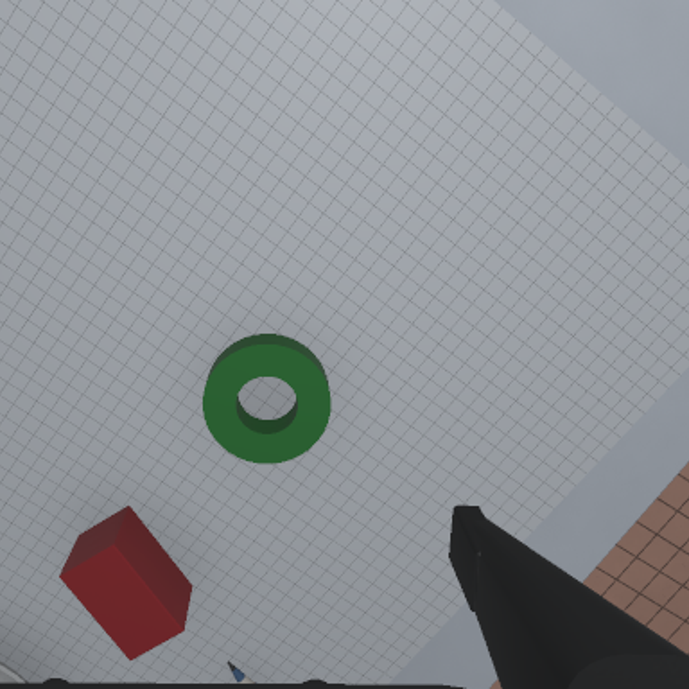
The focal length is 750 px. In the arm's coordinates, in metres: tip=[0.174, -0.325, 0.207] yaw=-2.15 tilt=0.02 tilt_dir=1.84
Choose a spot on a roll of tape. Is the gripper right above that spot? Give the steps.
Roll of tape: at (257, 431)
Spot straight below the gripper: (254, 295)
Error right in the image ≈ 0.002 m
Error up in the image ≈ -0.069 m
Image right, in the arm's axes = (cos(yaw), sin(yaw)) = (cos(-2.15), sin(-2.15)) = (-0.547, -0.837)
Image up, in the arm's axes = (-sin(yaw), cos(yaw)) = (0.837, -0.547)
Move = error right × image right + error up × image up = 0.002 × (-0.547, -0.837) + (-0.069) × (0.837, -0.547) = (-0.059, 0.036) m
Target = tip + move = (0.174, -0.325) + (-0.059, 0.036) = (0.115, -0.289) m
Length of the move = √((-0.059)² + 0.036²) = 0.069 m
Lined up (within 0.02 m)? 0.069 ≥ 0.02, so no
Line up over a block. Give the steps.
Block: at (128, 584)
Spot straight below the gripper: (254, 295)
Error right in the image ≈ -0.063 m
Error up in the image ≈ -0.146 m
Image right, in the arm's axes = (cos(yaw), sin(yaw)) = (cos(-2.15), sin(-2.15)) = (-0.547, -0.837)
Image up, in the arm's axes = (-sin(yaw), cos(yaw)) = (0.837, -0.547)
Move = error right × image right + error up × image up = -0.063 × (-0.547, -0.837) + (-0.146) × (0.837, -0.547) = (-0.088, 0.133) m
Target = tip + move = (0.174, -0.325) + (-0.088, 0.133) = (0.086, -0.192) m
Length of the move = √((-0.088)² + 0.133²) = 0.159 m
Lined up before moving (within 0.02 m)? 0.159 ≥ 0.02, so no
